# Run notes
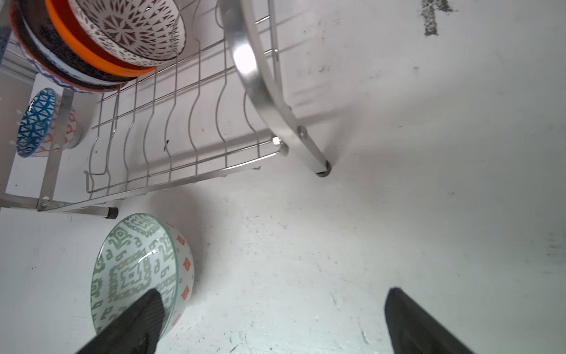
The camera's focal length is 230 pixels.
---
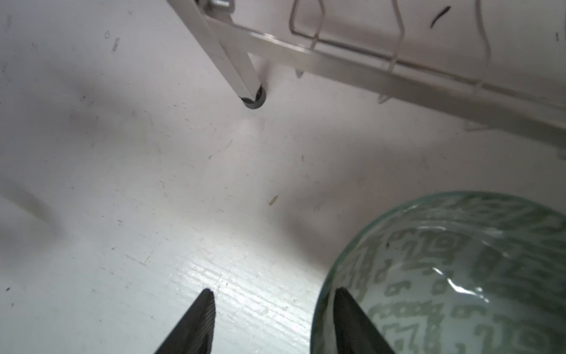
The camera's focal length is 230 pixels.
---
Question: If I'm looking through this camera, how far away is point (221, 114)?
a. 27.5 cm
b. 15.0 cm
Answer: b

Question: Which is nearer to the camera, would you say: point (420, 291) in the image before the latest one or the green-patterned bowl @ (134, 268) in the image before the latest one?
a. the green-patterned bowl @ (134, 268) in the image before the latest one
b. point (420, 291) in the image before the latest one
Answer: b

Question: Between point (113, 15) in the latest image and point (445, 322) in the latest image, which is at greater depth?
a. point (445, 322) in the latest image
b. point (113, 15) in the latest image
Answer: b

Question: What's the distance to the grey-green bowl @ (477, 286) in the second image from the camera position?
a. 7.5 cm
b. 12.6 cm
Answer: b

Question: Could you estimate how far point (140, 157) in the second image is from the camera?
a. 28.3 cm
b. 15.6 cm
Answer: b

